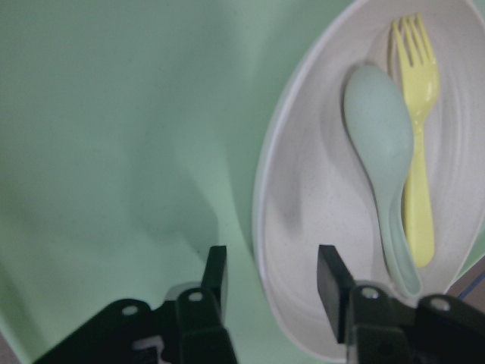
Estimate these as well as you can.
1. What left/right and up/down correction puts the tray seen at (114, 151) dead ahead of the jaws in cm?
The move is 6.1 cm left and 5.4 cm up.
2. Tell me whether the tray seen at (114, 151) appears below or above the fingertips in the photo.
In the photo, the tray seen at (114, 151) is above the fingertips.
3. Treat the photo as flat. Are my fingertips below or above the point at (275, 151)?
In the photo, the fingertips are below the point at (275, 151).
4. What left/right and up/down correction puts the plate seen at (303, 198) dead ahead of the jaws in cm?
The move is 1.6 cm right and 2.4 cm up.
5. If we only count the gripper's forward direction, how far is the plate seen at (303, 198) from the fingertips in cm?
Estimated 3.2 cm.
